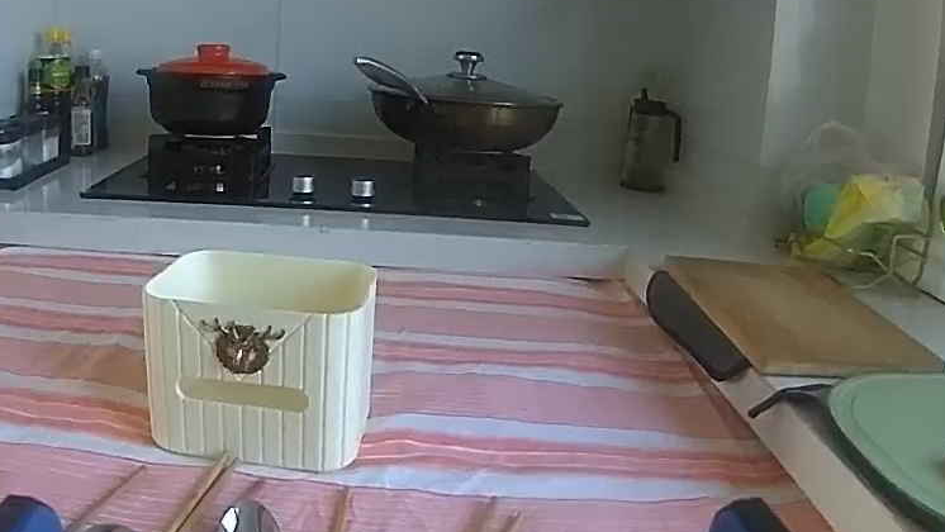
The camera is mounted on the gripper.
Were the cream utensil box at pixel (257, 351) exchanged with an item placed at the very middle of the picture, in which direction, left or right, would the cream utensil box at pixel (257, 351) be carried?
right
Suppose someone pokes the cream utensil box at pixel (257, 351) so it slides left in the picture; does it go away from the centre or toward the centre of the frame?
away from the centre
